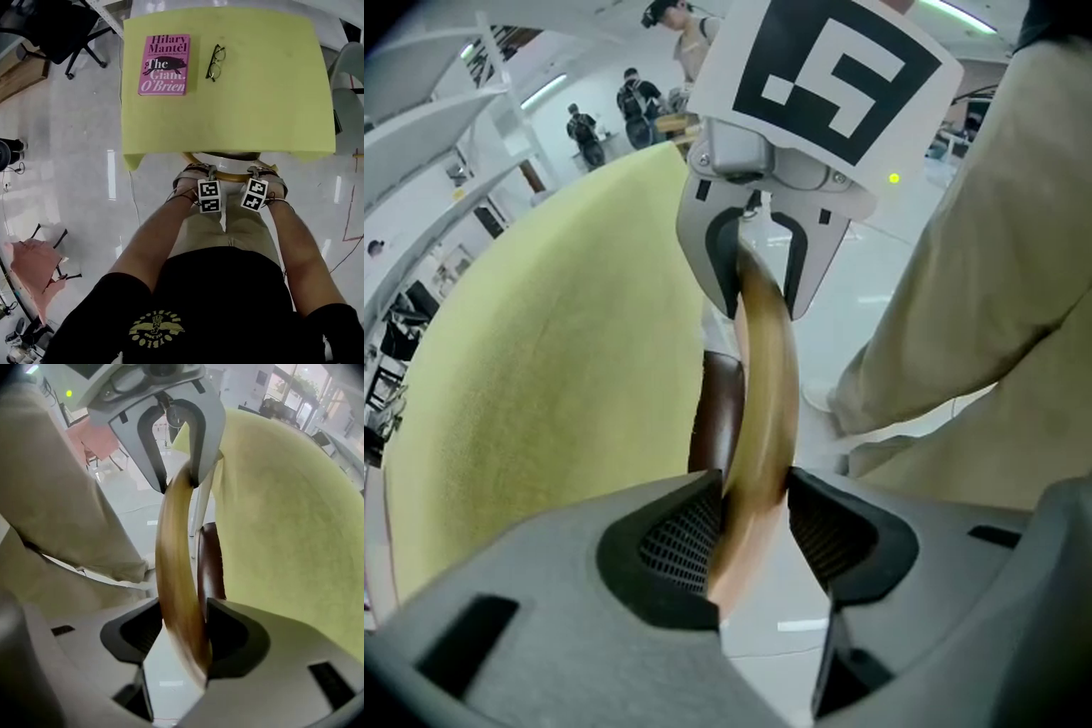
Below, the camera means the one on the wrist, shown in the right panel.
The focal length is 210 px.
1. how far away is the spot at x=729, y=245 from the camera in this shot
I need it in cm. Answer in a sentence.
Measured from the camera, the spot at x=729, y=245 is 14.8cm away.
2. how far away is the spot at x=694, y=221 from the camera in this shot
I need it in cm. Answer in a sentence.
Measured from the camera, the spot at x=694, y=221 is 11.6cm away.
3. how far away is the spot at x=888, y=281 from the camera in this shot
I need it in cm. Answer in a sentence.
Measured from the camera, the spot at x=888, y=281 is 97.6cm away.
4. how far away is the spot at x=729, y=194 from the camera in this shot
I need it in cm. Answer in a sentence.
Measured from the camera, the spot at x=729, y=194 is 10.1cm away.
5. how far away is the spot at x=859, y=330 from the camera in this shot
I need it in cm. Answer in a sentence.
Measured from the camera, the spot at x=859, y=330 is 88.7cm away.
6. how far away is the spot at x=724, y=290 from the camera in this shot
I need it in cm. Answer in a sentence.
Measured from the camera, the spot at x=724, y=290 is 16.1cm away.
